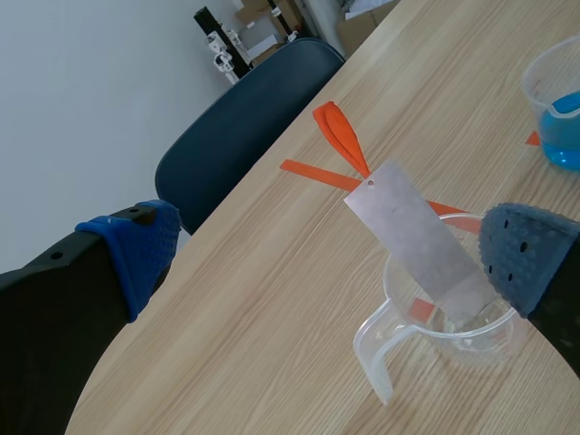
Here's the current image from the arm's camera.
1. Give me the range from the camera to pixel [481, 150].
around 40.8cm
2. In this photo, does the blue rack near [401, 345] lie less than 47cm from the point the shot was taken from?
I can't see the blue rack here.
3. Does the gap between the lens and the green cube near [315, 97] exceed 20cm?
I can't answer that: there isn't a green cube in the photo.
